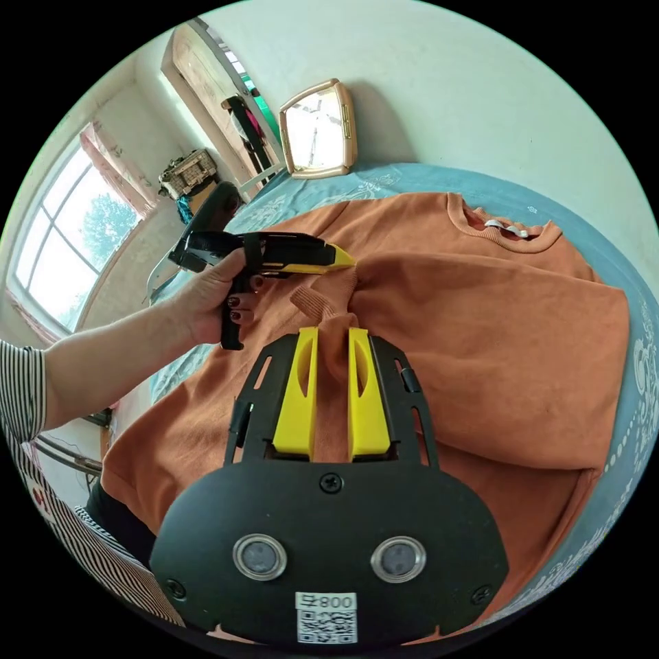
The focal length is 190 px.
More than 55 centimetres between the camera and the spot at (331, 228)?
Nope.
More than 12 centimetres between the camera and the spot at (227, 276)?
Yep.
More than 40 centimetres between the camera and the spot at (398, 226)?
Nope.
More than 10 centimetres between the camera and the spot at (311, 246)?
Yep.
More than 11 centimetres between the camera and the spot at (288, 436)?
Nope.
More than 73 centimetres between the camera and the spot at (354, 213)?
Nope.
